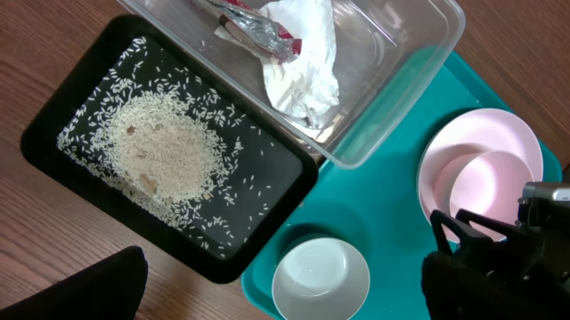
<question>From the tips of the fingers, how far forward along the approach axis is the matte black tray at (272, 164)?</question>
<answer>Roughly 25.3cm.</answer>
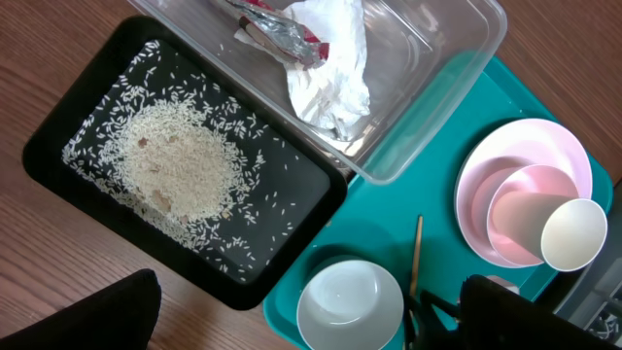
<question>From the tips of the fingers, how far forward along the approach axis is the shallow black rectangular tray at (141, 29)?</question>
<answer>Roughly 27.7cm.</answer>
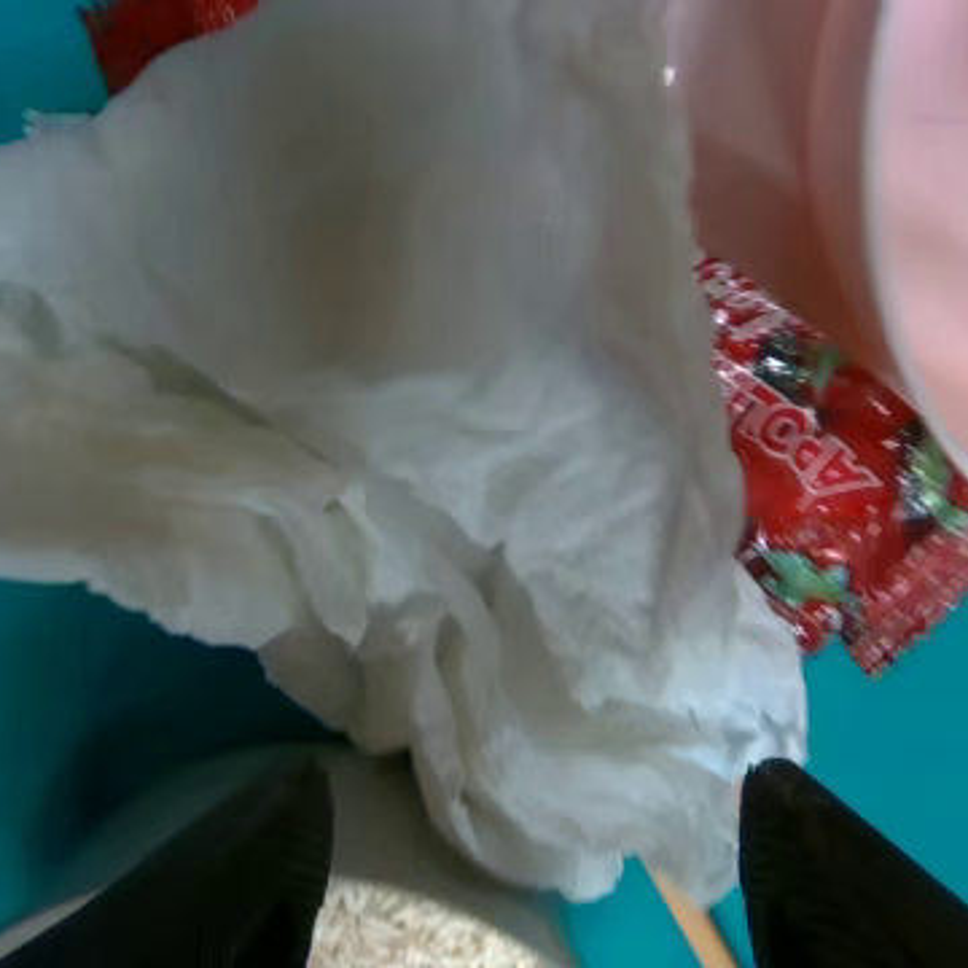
<question>From the tips of the fingers, how far forward along the approach axis is the small red wrapper at (875, 539)?</question>
<answer>Roughly 3.5cm.</answer>
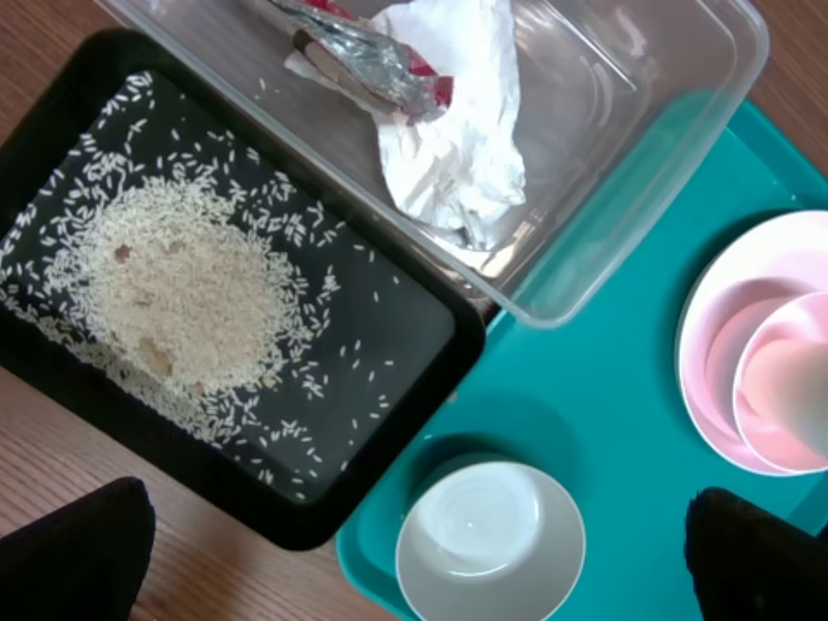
<question>From the tips of the fingers, how far forward along the approach axis is the pale pink round plate at (813, 250)?</question>
<answer>Roughly 29.6cm.</answer>
